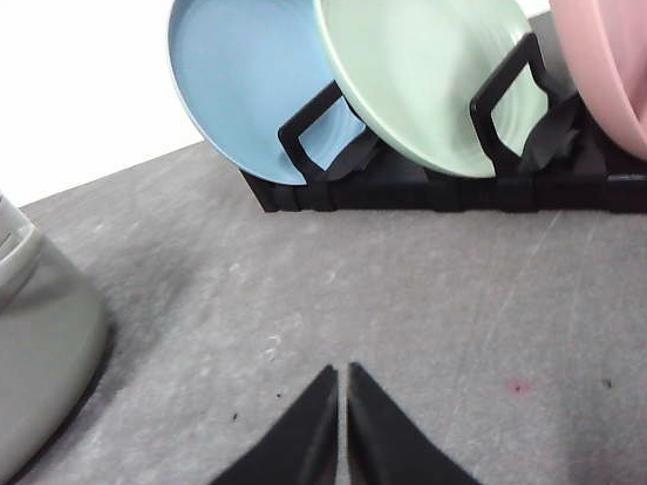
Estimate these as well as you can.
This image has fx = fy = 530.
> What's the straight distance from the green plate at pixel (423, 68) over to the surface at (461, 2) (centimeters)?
7.7 cm
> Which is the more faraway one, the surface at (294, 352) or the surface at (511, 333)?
the surface at (294, 352)
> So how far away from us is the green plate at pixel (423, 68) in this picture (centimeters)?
37.9 cm
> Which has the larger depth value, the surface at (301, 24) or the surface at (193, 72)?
the surface at (301, 24)
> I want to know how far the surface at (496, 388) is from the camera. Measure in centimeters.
24.6 cm
